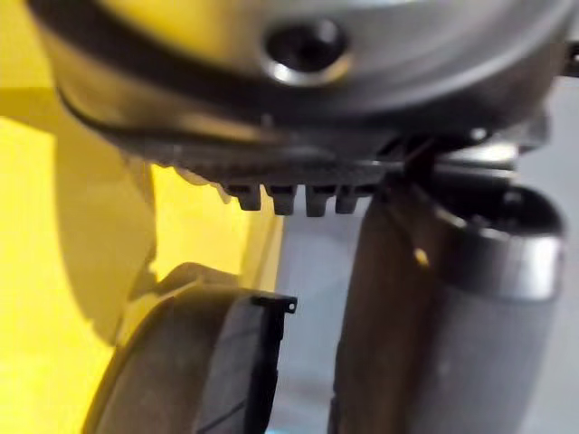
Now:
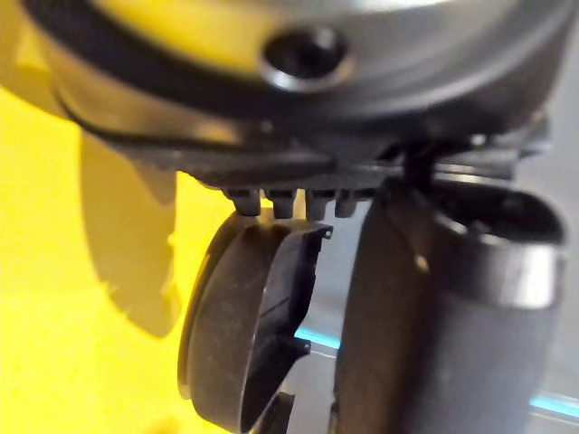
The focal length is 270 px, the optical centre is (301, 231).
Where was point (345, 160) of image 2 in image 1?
on the gripper
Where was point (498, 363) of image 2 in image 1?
moved
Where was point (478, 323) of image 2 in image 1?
moved
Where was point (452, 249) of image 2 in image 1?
on the gripper
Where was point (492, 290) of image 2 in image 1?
moved
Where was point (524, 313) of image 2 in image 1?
moved
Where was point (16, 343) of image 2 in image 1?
out of view
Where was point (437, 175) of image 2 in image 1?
moved
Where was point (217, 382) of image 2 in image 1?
out of view
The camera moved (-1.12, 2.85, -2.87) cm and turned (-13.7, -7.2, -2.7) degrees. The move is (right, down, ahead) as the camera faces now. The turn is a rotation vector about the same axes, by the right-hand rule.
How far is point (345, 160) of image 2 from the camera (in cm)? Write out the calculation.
Match in image 1: it moves with the camera, so can't triangulate
Depth by eye ~ 5.3 cm
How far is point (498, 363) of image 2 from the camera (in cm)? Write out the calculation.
Match in image 1: it moved, so can't triangulate
Depth by eye ~ 4.5 cm
